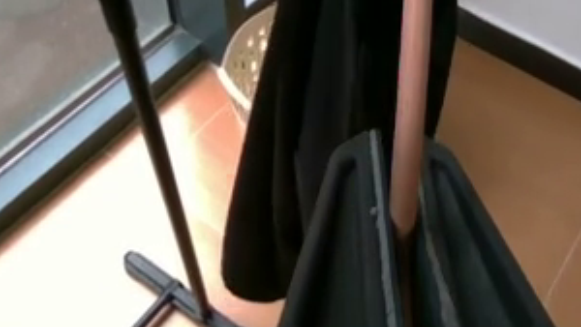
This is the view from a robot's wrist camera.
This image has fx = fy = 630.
Q: Say which is nearer to the lens: point (246, 312) or point (219, 117).
A: point (246, 312)
Q: Q: distance between point (20, 229) and point (130, 225) in feet? Digits only.
A: 0.8
Q: Calculate the distance from point (246, 312) to point (95, 107). (Unit: feet) Digits only.
A: 2.0
Q: How far is point (95, 107) from where the picture was taken in feet? Digits only.
A: 5.0
Q: Give the depth of point (531, 182) relative to the camera. (Unit: feet) Digits only.
A: 4.6
Q: Estimate, in the real 3D scene, the distance from point (130, 132) to point (531, 182). (Unit: feet) Digits only.
A: 3.1
Q: Looking at this photo, what's the depth of point (130, 132) in feet? Digits only.
A: 5.0
Q: depth from camera for point (130, 225)
(Unit: feet) Digits only.
A: 4.5
